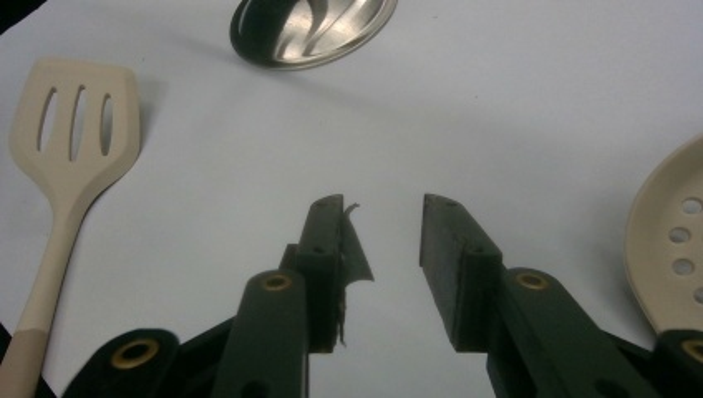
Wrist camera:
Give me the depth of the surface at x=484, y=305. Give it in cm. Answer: 7.4 centimetres
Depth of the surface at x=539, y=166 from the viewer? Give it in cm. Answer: 19.8 centimetres
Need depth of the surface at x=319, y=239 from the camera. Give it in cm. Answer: 8.2 centimetres
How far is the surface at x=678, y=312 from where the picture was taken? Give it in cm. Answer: 14.4 centimetres
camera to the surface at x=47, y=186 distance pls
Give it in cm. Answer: 25.8 centimetres
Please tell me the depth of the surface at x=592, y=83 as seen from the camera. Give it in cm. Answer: 21.2 centimetres
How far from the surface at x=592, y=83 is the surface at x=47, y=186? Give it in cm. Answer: 37.1 centimetres
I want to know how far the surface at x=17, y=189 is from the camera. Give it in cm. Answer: 28.7 centimetres
